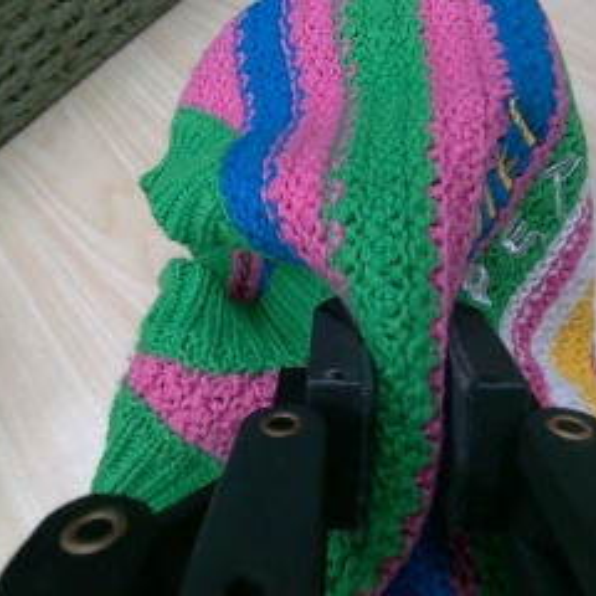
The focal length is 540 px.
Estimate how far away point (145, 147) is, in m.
0.276
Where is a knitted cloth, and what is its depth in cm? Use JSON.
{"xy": [368, 180], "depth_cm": 8.5}
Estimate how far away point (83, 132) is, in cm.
29.4
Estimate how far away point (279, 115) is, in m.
0.108
